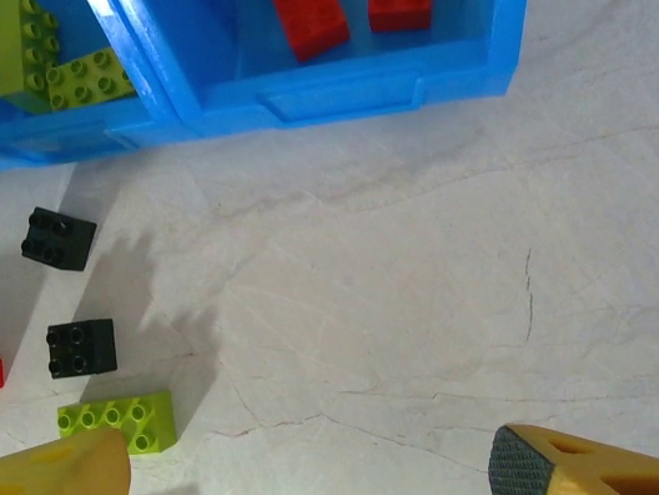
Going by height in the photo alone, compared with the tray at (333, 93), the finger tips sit lower.
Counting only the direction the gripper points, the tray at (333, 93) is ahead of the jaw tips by 169 mm.
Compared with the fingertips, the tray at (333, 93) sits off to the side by 12 mm right.
